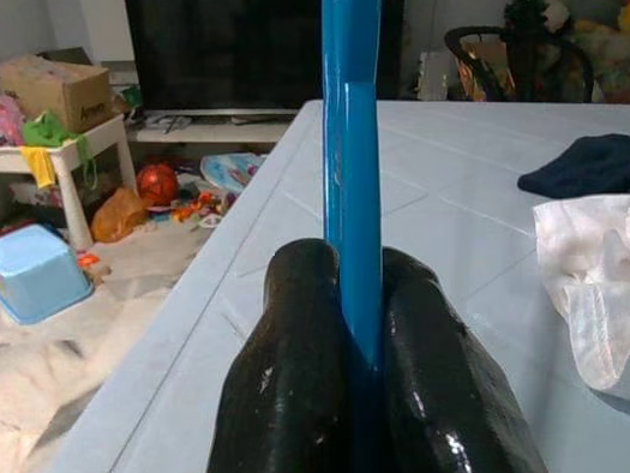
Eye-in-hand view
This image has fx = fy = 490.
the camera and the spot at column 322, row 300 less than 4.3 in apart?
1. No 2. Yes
2
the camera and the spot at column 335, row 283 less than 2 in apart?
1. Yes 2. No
2
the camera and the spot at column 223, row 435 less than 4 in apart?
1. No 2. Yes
2
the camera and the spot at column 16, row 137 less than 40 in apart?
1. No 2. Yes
1
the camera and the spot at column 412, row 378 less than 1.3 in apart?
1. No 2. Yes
1
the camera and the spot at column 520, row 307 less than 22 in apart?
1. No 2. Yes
2
